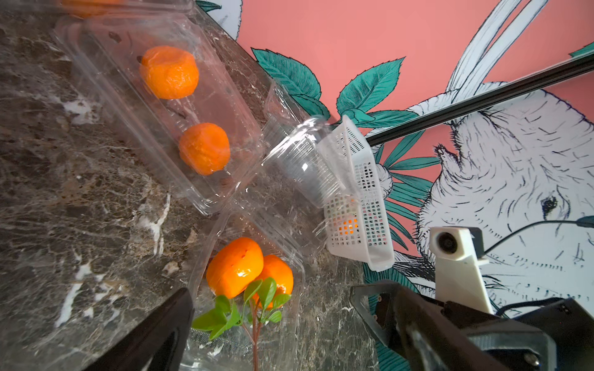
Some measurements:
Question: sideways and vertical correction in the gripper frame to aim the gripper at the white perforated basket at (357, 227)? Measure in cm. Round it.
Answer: right: 14 cm and down: 19 cm

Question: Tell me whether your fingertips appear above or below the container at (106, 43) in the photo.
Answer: below

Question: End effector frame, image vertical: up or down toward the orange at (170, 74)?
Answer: up

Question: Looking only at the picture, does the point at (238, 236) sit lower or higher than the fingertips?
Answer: higher

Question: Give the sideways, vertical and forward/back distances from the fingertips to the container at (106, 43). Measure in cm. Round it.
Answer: left: 19 cm, up: 11 cm and forward: 19 cm

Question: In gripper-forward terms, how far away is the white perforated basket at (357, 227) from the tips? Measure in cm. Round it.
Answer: approximately 29 cm

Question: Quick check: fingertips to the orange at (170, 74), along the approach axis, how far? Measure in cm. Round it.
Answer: approximately 17 cm

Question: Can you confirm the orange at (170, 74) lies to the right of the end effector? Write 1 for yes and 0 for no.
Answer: 0

